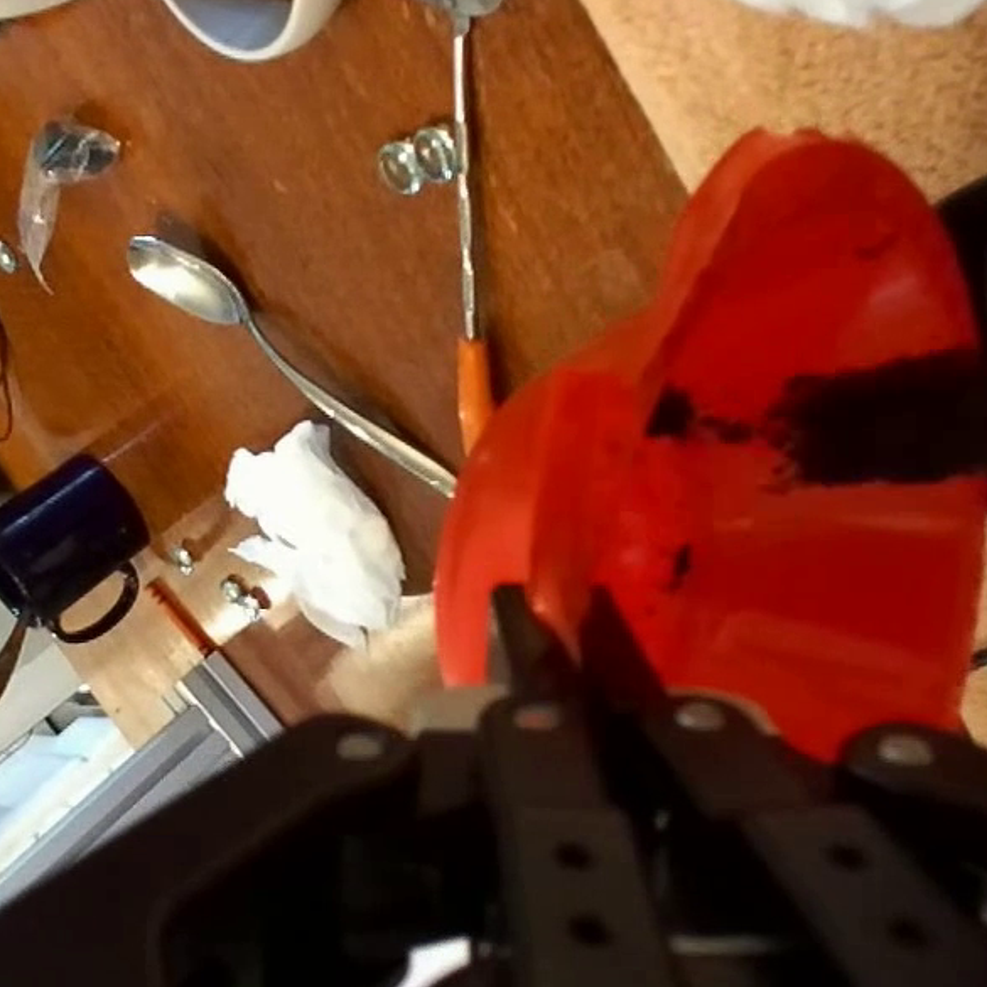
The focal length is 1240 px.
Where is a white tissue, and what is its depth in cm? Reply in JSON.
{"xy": [328, 547], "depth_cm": 61.6}
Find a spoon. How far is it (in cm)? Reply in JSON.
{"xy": [193, 285], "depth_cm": 57.3}
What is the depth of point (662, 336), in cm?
16.5
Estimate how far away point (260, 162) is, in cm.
50.5
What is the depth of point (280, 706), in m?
0.88
